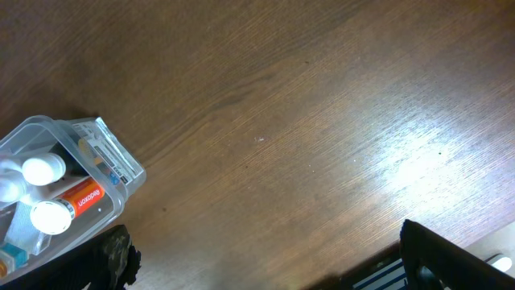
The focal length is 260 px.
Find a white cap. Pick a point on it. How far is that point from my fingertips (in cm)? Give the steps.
Where the fingertips would meet: pixel (254, 240), depth ≈ 9.5 cm
White cap: pixel (43, 168), depth ≈ 25.2 cm
Ahead = object depth − fingertip depth = 25.2 − 9.5 = 15.7 cm
Right of the fingertips ≈ -20.6 cm
Down from the fingertips ≈ -1.1 cm
Straight-line distance = √(ahead² + right² + down²) = √(15.7² + (-20.6)² + (-1.1)²) = 25.9 cm
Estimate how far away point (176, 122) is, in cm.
35.6
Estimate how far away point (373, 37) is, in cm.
32.7
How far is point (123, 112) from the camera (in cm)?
35.4
